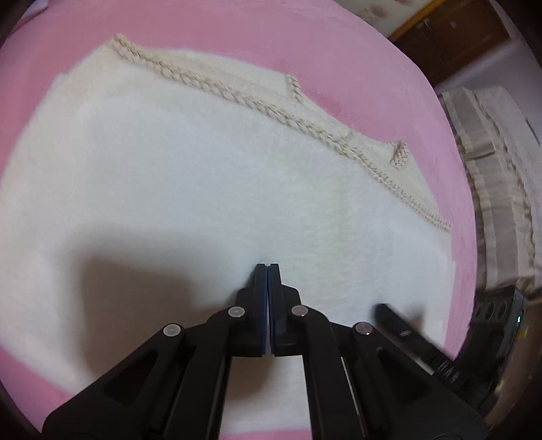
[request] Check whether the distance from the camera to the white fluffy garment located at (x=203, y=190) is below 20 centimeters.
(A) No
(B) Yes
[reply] (B) Yes
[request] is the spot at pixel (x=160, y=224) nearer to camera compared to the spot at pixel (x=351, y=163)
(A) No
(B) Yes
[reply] (B) Yes
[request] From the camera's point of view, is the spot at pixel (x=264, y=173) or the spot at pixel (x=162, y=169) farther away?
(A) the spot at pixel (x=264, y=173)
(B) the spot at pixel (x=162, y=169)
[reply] (A) the spot at pixel (x=264, y=173)
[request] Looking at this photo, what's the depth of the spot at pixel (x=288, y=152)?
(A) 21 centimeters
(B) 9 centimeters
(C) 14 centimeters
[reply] (C) 14 centimeters
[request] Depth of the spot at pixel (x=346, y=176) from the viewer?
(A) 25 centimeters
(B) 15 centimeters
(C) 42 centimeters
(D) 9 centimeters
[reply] (B) 15 centimeters
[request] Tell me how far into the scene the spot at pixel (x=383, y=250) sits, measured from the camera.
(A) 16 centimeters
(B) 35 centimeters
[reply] (A) 16 centimeters
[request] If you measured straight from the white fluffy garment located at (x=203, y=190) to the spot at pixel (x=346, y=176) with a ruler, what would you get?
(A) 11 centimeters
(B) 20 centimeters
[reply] (A) 11 centimeters
